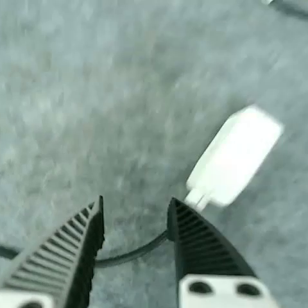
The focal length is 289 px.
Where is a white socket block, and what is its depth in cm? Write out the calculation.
Pixel: (236, 157)
Opposite edges: (209, 145), (253, 176)
Size in the image = sqrt((253 - 209)^2 + (176 - 145)^2) = 54 px
Actual size: about 2.9 cm
Depth = focal length * actual size / size in the image = 289 * 2.9 / 54 = 15.5 cm
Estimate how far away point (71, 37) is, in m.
0.18
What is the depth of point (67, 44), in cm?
18.0
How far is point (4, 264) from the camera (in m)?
0.16
